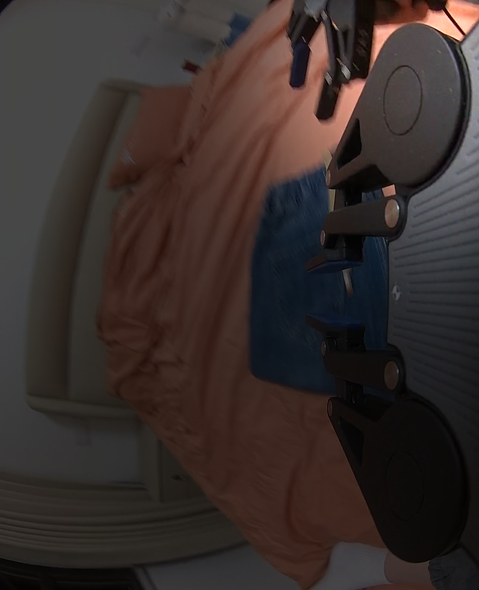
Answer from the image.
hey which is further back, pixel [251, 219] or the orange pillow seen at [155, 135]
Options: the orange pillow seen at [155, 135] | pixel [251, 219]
the orange pillow seen at [155, 135]

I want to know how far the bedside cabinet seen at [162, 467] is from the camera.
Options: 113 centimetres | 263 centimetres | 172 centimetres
113 centimetres

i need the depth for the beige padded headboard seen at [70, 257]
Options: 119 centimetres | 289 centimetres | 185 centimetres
119 centimetres

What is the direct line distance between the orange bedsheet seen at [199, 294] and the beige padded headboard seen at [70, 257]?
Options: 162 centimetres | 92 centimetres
92 centimetres

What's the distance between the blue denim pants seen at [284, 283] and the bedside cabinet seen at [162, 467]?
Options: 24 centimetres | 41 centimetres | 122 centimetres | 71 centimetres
122 centimetres

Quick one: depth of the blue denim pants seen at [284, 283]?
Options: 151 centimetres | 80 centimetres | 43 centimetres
43 centimetres

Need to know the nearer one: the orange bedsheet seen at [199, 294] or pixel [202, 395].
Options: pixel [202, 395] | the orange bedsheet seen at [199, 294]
pixel [202, 395]

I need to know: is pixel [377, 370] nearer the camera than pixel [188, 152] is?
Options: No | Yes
Yes

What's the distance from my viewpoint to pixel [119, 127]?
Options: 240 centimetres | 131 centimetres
131 centimetres

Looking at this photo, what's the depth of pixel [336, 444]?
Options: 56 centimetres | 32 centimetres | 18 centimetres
32 centimetres

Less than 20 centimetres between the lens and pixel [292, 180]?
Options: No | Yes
No

